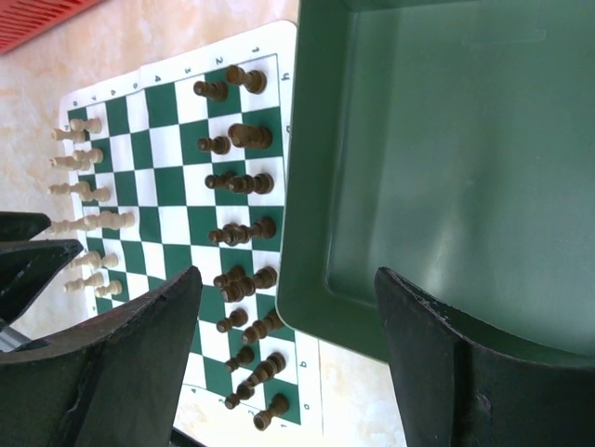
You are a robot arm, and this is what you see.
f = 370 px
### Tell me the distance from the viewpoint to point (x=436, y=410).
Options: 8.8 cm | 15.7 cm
8.8 cm

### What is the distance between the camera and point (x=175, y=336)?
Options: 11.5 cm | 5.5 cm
11.5 cm

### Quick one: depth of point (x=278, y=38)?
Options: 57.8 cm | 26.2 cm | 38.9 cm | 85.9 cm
26.2 cm

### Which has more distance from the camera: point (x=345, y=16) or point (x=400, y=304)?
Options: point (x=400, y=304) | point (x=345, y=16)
point (x=345, y=16)

